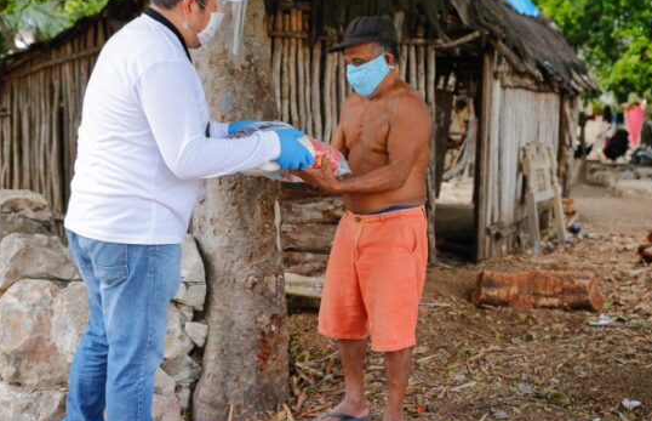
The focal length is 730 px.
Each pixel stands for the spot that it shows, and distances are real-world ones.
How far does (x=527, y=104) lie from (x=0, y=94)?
23.5 feet

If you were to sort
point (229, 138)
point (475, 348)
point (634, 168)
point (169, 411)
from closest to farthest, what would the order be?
point (229, 138), point (169, 411), point (475, 348), point (634, 168)

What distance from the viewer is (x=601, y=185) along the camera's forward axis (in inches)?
725

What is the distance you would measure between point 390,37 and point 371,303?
4.33ft

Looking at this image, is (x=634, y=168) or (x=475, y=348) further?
(x=634, y=168)

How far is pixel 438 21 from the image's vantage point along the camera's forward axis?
7.36 meters

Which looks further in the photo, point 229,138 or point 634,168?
point 634,168

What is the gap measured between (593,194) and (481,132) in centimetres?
916

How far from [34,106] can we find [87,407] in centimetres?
656

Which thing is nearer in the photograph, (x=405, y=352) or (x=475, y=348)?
(x=405, y=352)

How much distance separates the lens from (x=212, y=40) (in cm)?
389

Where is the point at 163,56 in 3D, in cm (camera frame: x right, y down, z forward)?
(-63, -60, 282)

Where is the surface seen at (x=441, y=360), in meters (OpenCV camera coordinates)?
(0.78, 1.01, 4.92)

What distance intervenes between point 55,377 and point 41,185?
5.39 metres

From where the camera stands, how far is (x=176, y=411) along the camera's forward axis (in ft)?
13.0

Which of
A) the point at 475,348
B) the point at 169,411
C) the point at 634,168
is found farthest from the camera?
the point at 634,168

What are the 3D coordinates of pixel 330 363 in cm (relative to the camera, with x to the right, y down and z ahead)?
(3, 99, 470)

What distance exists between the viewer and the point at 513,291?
6.35 metres

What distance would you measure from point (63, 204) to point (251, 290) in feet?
18.6

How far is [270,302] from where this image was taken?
4.05m

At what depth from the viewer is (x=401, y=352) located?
354cm

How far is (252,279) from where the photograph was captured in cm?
399

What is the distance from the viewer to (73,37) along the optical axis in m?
8.16
